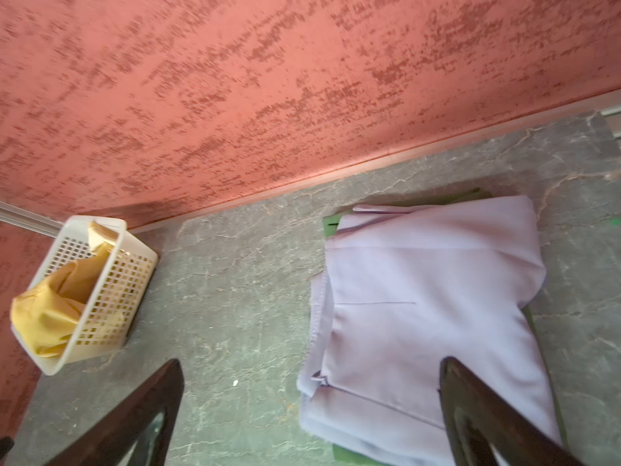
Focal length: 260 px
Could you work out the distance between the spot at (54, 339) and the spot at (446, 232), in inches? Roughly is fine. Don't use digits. twenty-five inches
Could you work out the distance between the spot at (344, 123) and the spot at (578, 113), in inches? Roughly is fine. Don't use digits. ten inches
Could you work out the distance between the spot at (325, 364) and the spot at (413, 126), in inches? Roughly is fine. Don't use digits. twelve inches
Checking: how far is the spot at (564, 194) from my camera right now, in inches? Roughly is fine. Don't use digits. ten inches
